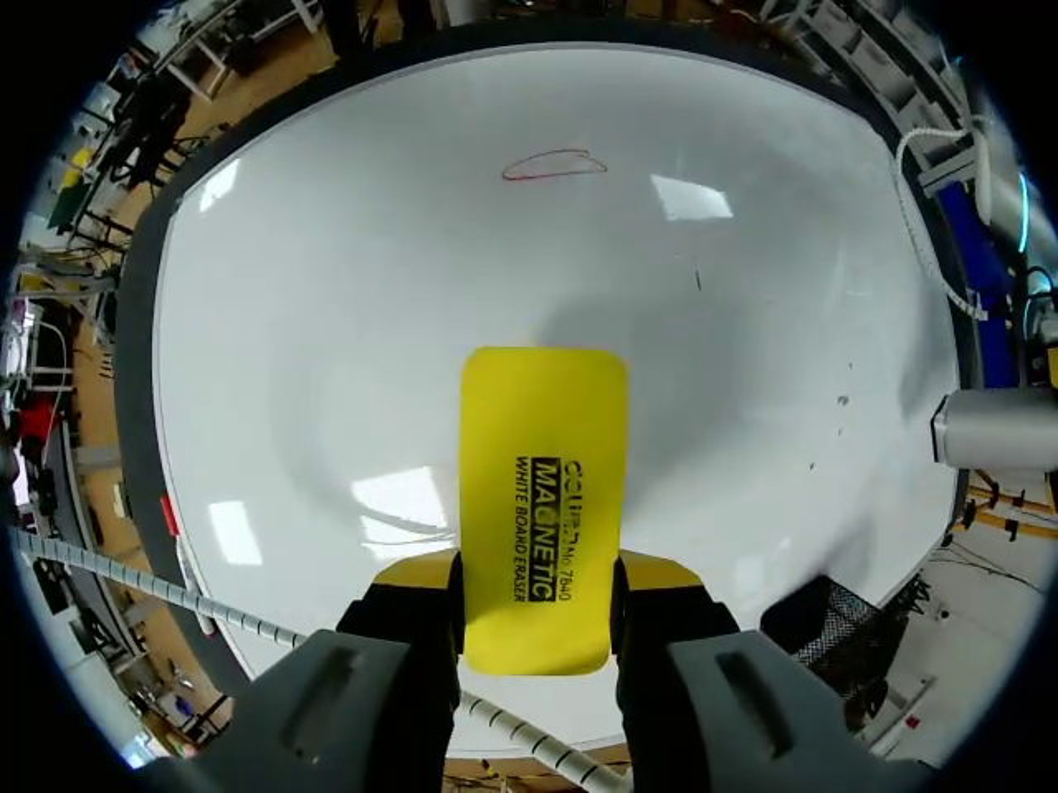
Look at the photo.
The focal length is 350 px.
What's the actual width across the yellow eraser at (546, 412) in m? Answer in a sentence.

I'd estimate 0.044 m.

